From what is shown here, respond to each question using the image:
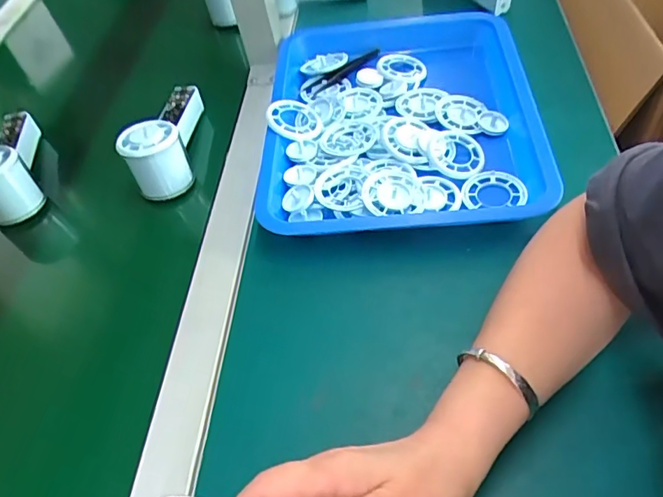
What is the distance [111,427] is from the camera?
1.095m

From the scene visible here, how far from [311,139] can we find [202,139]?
6.27 inches

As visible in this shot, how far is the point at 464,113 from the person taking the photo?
542 millimetres

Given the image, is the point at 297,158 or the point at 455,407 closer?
the point at 455,407

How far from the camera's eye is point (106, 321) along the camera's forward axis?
1.074 metres

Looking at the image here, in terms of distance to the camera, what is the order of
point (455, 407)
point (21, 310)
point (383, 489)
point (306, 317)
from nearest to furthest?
point (383, 489) < point (455, 407) < point (306, 317) < point (21, 310)

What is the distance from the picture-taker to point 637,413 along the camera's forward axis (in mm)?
329

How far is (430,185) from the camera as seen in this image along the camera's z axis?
48.0cm

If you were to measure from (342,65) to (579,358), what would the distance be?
414 millimetres

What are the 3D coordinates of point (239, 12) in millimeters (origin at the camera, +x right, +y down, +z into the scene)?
(-99, -258, 594)

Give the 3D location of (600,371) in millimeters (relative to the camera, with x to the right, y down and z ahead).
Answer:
(185, 85, 346)

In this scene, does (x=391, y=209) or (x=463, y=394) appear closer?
(x=463, y=394)

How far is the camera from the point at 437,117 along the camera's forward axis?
53.4 cm

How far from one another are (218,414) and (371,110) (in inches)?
13.29

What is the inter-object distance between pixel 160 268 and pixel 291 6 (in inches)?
22.70

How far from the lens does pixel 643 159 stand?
0.317 metres

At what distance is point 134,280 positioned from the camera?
1.054 metres

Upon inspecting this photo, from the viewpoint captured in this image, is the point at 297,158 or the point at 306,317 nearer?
the point at 306,317

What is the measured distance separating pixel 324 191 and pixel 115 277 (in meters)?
0.703

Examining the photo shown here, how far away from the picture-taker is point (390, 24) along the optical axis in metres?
0.616

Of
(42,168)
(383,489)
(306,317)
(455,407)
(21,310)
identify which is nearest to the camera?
(383,489)

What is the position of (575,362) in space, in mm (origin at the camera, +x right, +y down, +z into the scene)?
(160, 75, 331)

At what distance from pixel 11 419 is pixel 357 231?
0.915 m
